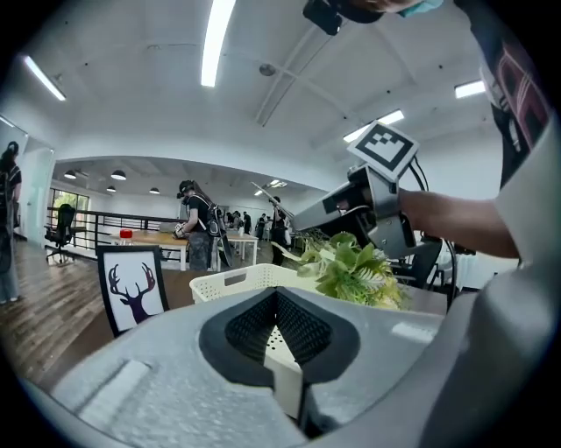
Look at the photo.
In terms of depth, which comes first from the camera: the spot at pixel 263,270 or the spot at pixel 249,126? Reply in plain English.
the spot at pixel 263,270

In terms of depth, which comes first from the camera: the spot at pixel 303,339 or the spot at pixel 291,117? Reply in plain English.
the spot at pixel 303,339

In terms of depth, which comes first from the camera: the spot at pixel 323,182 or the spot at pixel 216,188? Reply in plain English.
the spot at pixel 323,182

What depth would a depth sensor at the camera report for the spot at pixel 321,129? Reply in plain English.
It's 2.78 m away.

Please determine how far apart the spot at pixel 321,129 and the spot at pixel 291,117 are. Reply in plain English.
Straight line: 0.80 m.

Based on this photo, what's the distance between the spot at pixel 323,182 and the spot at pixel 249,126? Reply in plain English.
Best guess: 2.42 m.

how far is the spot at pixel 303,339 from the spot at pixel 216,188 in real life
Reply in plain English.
About 5.64 m, straight-line.

